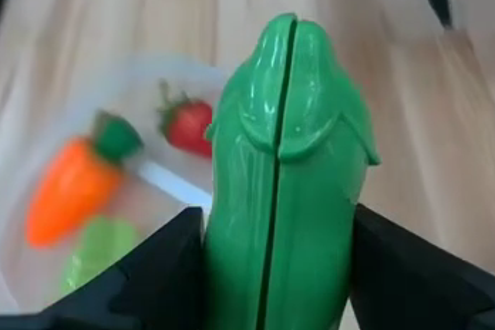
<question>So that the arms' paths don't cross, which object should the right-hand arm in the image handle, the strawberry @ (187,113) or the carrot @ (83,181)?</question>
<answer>The strawberry</answer>
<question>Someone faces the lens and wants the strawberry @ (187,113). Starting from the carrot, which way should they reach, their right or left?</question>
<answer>Left</answer>
